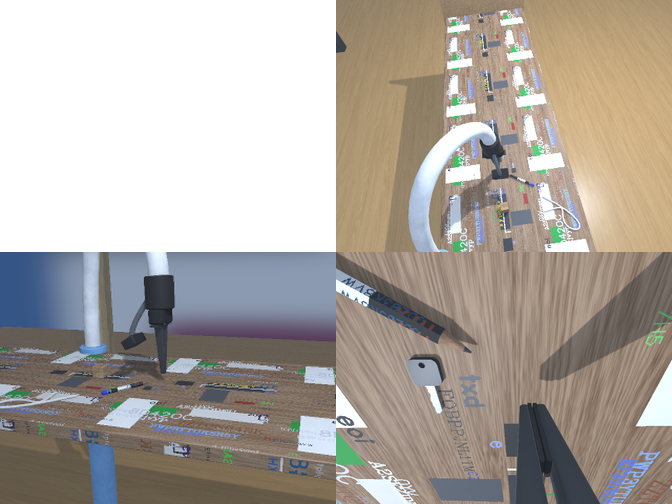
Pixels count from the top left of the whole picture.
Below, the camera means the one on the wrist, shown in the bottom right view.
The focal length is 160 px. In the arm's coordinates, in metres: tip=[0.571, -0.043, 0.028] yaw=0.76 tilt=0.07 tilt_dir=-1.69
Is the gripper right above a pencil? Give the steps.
Pencil: at (395, 311)
Where the gripper would land: (528, 387)
Gap right in the picture ≈ -0.066 m
Gap up in the picture ≈ 0.052 m
Picture right, in the arm's axes = (cos(yaw), sin(yaw)) = (cos(0.76), sin(0.76)) = (0.725, 0.689)
Picture up, in the arm's axes = (-sin(yaw), cos(yaw)) = (-0.689, 0.725)
Move = gap right × picture right + gap up × picture up = -0.066 × (0.725, 0.689) + 0.052 × (-0.689, 0.725) = (-0.084, -0.008) m
Target = tip + move = (0.571, -0.043) + (-0.084, -0.008) = (0.487, -0.051) m
Distance to move = √((-0.084)² + (-0.008)²) = 0.084 m
Lined up (within 0.02 m)? 0.084 ≥ 0.02, so no
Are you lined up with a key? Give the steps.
Key: at (427, 377)
Where the gripper would land: (528, 387)
Gap right in the picture ≈ -0.065 m
Gap up in the picture ≈ 0.012 m
Picture right, in the arm's axes = (cos(yaw), sin(yaw)) = (cos(0.76), sin(0.76)) = (0.725, 0.689)
Picture up, in the arm's axes = (-sin(yaw), cos(yaw)) = (-0.689, 0.725)
Move = gap right × picture right + gap up × picture up = -0.065 × (0.725, 0.689) + 0.012 × (-0.689, 0.725) = (-0.055, -0.036) m
Target = tip + move = (0.571, -0.043) + (-0.055, -0.036) = (0.516, -0.079) m
Distance to move = √((-0.055)² + (-0.036)²) = 0.066 m
Lined up (within 0.02 m)? 0.066 ≥ 0.02, so no
